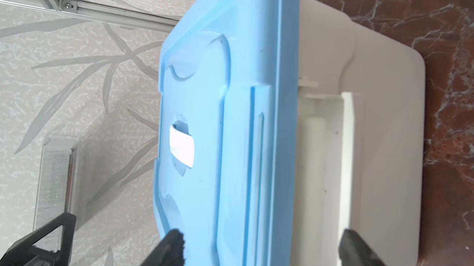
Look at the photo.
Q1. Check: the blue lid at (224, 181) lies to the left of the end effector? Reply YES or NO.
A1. YES

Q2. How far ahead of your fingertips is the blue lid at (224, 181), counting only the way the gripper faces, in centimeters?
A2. 4.9 cm

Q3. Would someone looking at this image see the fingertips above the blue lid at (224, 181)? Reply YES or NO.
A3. NO

